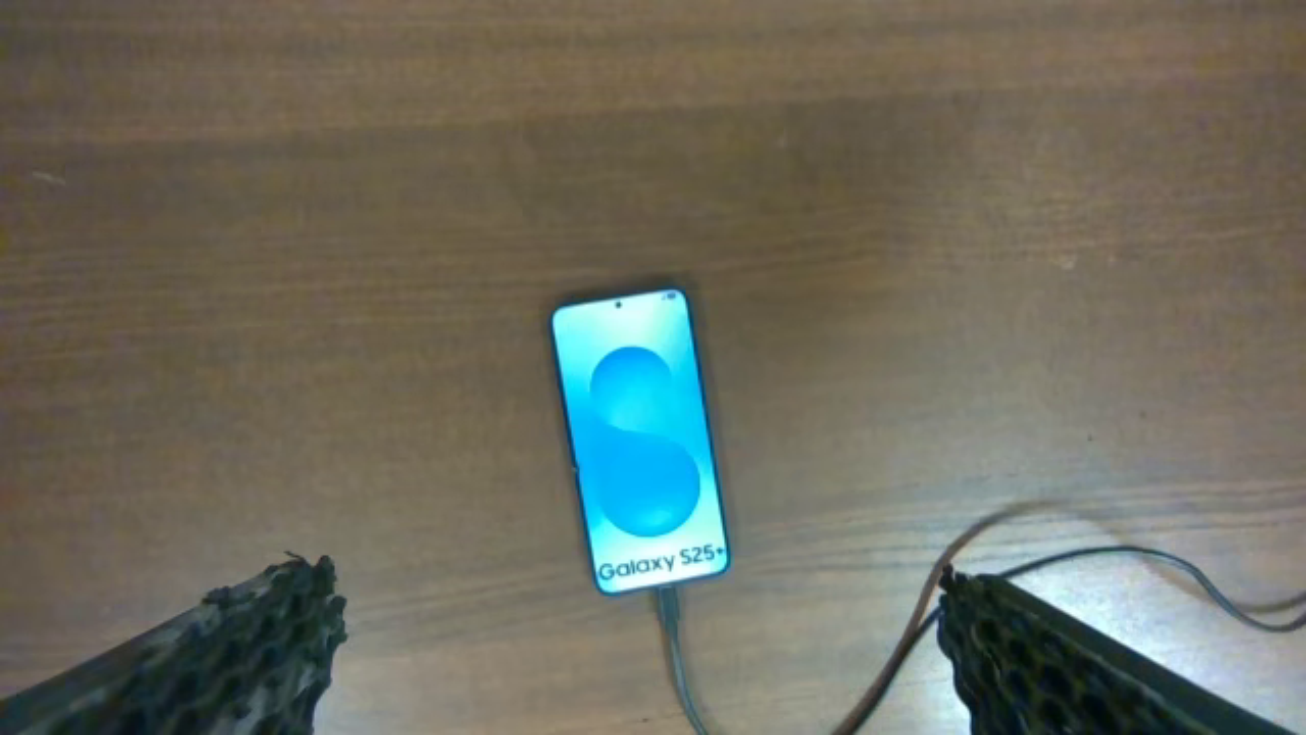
What is the maximum extent of the phone seen at 623,337?
Answer:
Around 15.5 cm, longest side.
Find the true width of the phone seen at 623,337.
Answer:
7.4 cm, roughly.
Work out how far the phone seen at 623,337 is from the camera's viewpoint.
Answer:
About 35.3 cm.
